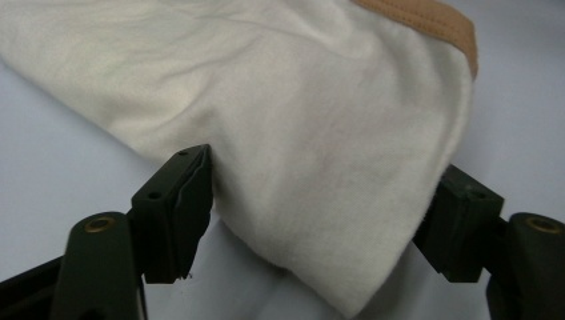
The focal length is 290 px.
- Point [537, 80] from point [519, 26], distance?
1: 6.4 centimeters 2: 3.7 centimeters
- 2: 3.7 centimeters
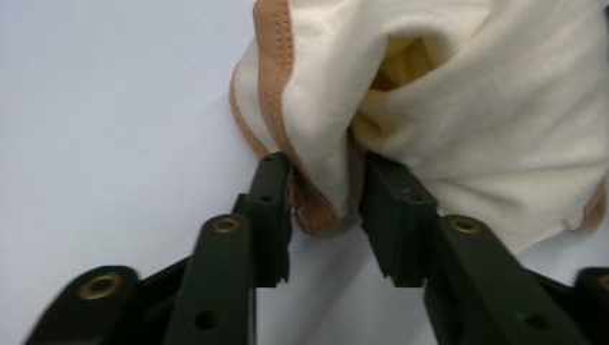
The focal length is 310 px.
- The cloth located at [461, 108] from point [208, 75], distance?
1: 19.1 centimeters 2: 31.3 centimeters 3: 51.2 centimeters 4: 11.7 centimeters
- 4: 11.7 centimeters
